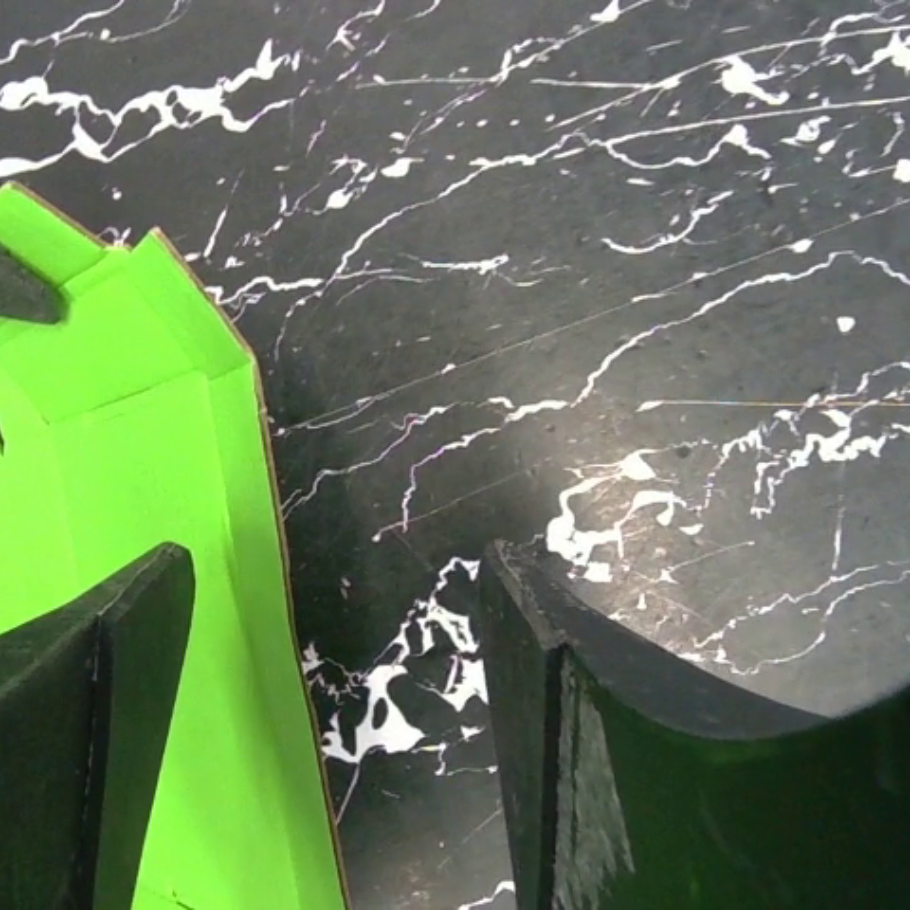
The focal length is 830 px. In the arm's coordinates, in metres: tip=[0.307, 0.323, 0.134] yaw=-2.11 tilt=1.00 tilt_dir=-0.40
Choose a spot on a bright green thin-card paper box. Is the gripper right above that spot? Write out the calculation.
Bright green thin-card paper box: pixel (173, 436)
Going straight down, the gripper lands at: (421, 556)
Gap right in the image: about -0.036 m
Gap up in the image: about 0.026 m
Image right, in the arm's axes = (cos(yaw), sin(yaw)) = (cos(-2.11), sin(-2.11)) = (-0.513, -0.858)
Image up, in the arm's axes = (-sin(yaw), cos(yaw)) = (0.858, -0.513)
Move = gap right * image right + gap up * image up = -0.036 * (-0.513, -0.858) + 0.026 * (0.858, -0.513) = (0.041, 0.018) m
Goal = tip + move = (0.307, 0.323) + (0.041, 0.018) = (0.348, 0.341) m
Length of the move = sqrt(0.041^2 + 0.018^2) = 0.045 m
Lined up (within 0.02 m)? 0.045 >= 0.02, so no
